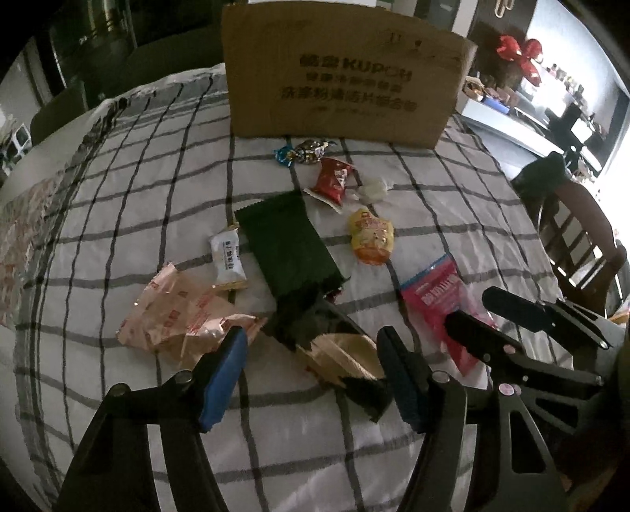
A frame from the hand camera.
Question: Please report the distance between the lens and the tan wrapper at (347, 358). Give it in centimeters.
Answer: About 12.0 cm.

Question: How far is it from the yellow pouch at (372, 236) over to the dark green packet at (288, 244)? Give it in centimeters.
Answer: 5.9 cm or so.

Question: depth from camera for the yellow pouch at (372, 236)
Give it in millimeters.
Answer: Around 163 mm.

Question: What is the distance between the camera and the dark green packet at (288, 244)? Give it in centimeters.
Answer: Close to 16.6 cm.

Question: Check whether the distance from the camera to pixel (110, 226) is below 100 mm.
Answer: no

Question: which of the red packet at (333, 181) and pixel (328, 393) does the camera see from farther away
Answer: I think the red packet at (333, 181).

